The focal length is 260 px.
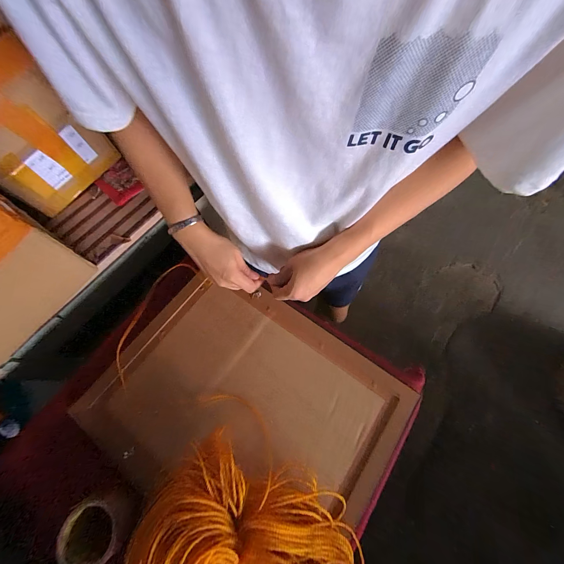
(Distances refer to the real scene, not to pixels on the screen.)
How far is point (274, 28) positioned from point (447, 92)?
131 mm

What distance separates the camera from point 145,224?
66.4cm

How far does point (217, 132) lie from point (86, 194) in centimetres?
66.4

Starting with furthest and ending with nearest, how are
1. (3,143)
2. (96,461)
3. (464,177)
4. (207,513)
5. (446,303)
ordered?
(446,303) > (3,143) > (96,461) > (207,513) > (464,177)

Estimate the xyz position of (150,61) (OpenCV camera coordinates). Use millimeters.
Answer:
(-105, -175, 208)

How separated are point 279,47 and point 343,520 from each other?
1.952 ft

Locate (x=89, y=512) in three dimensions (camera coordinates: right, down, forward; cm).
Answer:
(-31.2, 37.4, 42.4)

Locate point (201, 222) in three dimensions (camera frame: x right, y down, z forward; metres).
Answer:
(-0.125, -0.093, 0.405)

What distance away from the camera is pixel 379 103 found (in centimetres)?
20.6

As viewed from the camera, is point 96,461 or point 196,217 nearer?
point 196,217

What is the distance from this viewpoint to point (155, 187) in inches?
15.10

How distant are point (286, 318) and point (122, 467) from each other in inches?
15.35

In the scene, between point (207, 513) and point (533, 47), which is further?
point (207, 513)

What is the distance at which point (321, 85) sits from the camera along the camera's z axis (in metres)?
0.197

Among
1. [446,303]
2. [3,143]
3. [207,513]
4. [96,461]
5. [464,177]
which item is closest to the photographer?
[464,177]

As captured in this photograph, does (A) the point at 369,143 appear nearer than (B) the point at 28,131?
Yes

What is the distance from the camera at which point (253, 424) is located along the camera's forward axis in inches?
19.10

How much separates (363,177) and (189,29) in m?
0.188

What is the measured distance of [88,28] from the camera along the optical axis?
20.0 cm

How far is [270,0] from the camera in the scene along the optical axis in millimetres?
153

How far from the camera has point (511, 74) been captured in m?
0.196

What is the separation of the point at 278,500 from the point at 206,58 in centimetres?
54.4

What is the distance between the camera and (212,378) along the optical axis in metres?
0.519
